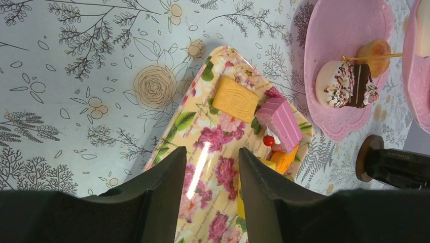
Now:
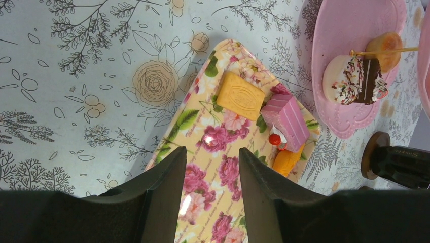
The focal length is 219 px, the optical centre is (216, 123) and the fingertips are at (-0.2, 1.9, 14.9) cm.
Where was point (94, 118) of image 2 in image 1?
[96, 119]
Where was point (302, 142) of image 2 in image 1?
[296, 143]
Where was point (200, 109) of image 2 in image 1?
[197, 111]
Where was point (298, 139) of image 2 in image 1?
[291, 141]
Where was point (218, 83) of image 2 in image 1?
[214, 87]
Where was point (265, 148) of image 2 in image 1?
[260, 149]
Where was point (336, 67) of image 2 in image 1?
[328, 71]
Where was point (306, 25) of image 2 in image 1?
[298, 33]
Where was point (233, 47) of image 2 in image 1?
[228, 53]
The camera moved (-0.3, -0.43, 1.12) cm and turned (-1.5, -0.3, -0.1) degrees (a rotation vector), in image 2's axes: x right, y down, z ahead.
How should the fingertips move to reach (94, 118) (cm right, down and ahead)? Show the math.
Match in image 1: (96, 119)
Lens distortion: small
Without the rotation = (96, 119) rotated by (1.5, 0.3, 0.1) degrees = (97, 113)
Disparity in y = 113 - 118 = -5 px, too small to triangulate
Depth ≈ 16.5 cm
Right of the camera = (x - centre x) × depth / focal length = (94 - 216) × 16.5 / 219 = -9.2 cm
Down from the camera = (y - centre y) × depth / focal length = (118 - 123) × 16.5 / 219 = -0.4 cm
From the fingertips = (right, down, depth) - fingertips = (-9.2, -0.4, 16.5) - (-0.2, 1.9, 14.9) = (-9.0, -2.3, 1.6) cm
Would closing now pinch that exact spot? no
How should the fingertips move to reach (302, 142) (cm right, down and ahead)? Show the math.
Match in image 1: (296, 143)
Lens distortion: small
Without the rotation = (296, 143) rotated by (1.5, 0.3, 0.1) degrees = (297, 137)
Disparity in x = 297 - 302 = -5 px, too small to triangulate
Depth ≈ 26.7 cm
Right of the camera ≈ 10.7 cm
Down from the camera ≈ 2.2 cm
From the fingertips = (right, down, depth) - fingertips = (10.7, 2.2, 26.7) - (-0.2, 1.9, 14.9) = (10.9, 0.3, 11.8) cm
Would closing now pinch that exact spot? no
